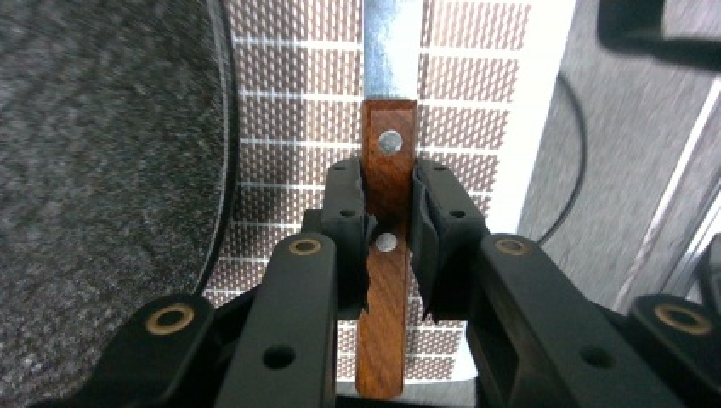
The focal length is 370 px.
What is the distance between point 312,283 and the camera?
63 mm

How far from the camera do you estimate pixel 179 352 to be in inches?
2.05

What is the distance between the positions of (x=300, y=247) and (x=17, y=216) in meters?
0.093

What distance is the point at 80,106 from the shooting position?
94mm

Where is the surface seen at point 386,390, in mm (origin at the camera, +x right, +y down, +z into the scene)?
(9, 68, 134)

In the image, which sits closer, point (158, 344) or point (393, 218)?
point (158, 344)

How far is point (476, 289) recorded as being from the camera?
3.08 inches

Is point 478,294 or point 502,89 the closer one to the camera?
point 478,294

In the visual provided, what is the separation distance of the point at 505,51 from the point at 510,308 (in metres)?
0.078

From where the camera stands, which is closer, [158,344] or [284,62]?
[158,344]

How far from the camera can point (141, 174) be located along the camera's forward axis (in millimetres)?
102

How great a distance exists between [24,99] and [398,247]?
0.105 m

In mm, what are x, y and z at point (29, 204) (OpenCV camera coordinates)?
(-95, 0, 105)

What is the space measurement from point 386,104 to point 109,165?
3.09 inches

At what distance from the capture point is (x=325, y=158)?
0.390 ft

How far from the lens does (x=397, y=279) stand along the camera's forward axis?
0.110 m

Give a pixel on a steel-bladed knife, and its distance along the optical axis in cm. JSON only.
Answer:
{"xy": [388, 247], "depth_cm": 10.5}

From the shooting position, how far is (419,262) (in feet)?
0.294
